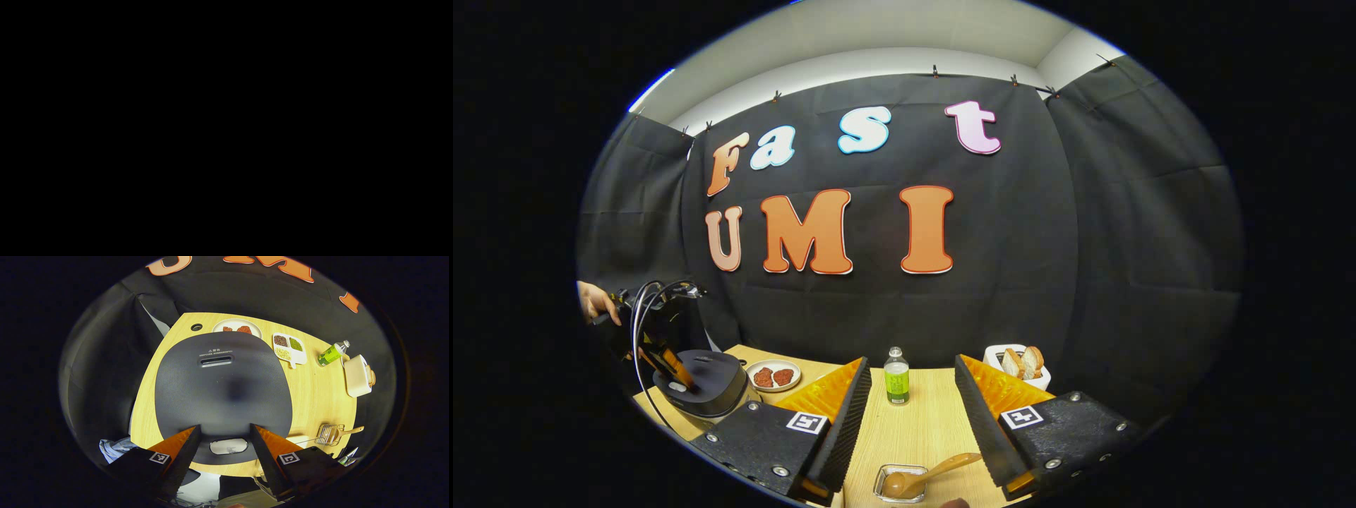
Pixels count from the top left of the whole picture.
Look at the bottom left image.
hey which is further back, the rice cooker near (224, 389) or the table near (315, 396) The table
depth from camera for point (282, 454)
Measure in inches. Approximately 2.6in
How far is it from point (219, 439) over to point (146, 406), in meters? Approximately 0.334m
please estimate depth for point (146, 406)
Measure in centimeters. Approximately 32.9cm
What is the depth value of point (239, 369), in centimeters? Approximately 17.0cm
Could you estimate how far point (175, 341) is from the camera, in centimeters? Approximately 42.7cm
